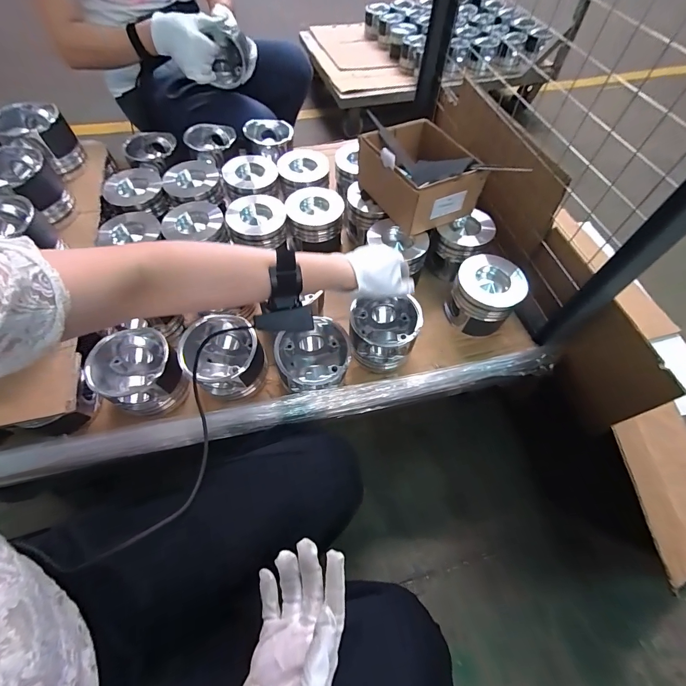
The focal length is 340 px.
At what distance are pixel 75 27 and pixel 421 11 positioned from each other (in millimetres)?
1504

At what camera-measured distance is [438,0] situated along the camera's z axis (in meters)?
0.719

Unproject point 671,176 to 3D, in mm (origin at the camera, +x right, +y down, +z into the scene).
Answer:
(368, -187, 382)

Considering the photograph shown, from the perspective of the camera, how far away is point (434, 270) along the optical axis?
0.699 m

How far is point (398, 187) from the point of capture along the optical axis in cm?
59.5

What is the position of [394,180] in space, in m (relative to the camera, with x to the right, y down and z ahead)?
(0.091, -0.287, 0.604)

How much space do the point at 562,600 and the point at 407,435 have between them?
0.424 m

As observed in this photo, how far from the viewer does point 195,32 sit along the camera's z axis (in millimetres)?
721

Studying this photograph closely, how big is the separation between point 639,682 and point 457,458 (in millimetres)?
469

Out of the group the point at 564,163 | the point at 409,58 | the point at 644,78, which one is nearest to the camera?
the point at 644,78

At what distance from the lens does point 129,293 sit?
0.314m

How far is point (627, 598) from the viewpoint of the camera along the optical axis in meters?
0.637

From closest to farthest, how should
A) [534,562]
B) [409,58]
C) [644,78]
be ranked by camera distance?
[644,78] → [534,562] → [409,58]

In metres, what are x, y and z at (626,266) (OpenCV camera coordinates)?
(0.361, -0.097, 0.435)

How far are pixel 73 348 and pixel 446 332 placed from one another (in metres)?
0.612

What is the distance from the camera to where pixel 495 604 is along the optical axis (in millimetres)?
669

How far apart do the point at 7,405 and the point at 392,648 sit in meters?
0.553

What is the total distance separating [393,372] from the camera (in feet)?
1.975

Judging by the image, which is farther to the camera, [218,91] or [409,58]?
[409,58]

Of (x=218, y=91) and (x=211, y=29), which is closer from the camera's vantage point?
(x=211, y=29)

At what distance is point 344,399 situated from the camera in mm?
537

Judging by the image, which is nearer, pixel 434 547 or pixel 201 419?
pixel 201 419

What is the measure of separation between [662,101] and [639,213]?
116 millimetres
